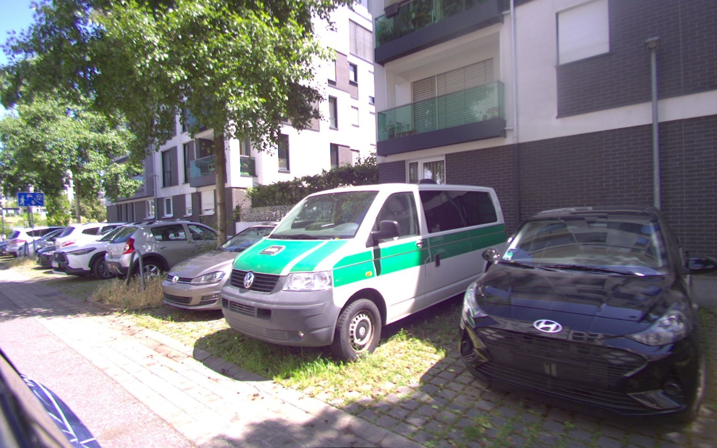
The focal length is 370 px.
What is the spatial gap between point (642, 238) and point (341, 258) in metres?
3.07

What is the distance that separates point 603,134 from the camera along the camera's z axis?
818 centimetres

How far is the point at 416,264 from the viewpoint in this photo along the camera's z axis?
458cm

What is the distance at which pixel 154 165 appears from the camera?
79.3 ft

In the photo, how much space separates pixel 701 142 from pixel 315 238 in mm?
7950

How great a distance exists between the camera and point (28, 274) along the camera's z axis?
13.0 meters

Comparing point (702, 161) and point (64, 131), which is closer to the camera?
point (702, 161)

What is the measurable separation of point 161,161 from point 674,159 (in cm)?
2479

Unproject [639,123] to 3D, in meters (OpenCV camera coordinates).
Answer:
(5.95, -2.01, 7.75)

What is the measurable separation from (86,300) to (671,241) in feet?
31.6

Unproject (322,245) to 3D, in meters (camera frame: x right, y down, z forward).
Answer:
(-0.31, 0.23, 3.82)

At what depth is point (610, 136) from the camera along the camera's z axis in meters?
8.13

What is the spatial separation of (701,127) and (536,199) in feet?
10.4

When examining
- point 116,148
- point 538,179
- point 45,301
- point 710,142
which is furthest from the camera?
point 116,148

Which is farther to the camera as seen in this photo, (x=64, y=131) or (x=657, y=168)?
(x=64, y=131)

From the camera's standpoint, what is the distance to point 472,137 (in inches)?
382

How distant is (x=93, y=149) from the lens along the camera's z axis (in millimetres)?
16530

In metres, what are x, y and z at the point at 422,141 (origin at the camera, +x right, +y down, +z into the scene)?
(1.98, -2.25, 10.65)

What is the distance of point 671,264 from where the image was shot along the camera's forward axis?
2977 millimetres

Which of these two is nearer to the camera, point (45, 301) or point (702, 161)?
point (702, 161)

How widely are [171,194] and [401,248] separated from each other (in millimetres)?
21759

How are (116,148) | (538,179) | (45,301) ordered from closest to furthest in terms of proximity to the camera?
(45,301) < (538,179) < (116,148)

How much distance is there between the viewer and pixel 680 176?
24.2 ft
